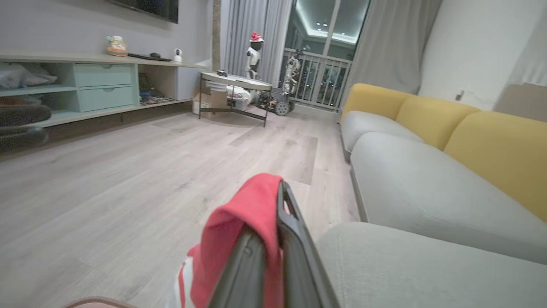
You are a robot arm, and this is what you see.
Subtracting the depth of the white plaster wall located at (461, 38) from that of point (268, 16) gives 1.2 m.
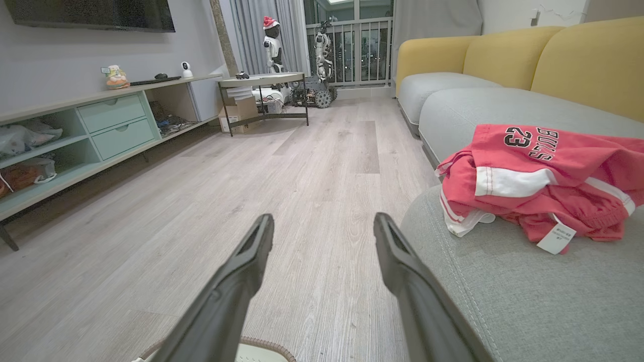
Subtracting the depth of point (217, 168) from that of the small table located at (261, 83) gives 0.5 m.
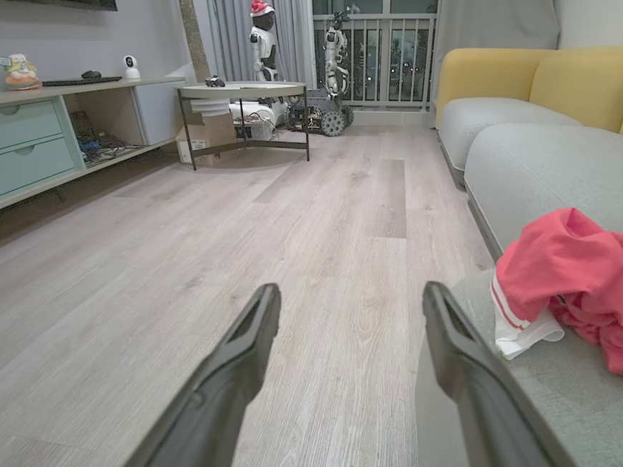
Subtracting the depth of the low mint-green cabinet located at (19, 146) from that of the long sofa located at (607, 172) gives -0.7 m.
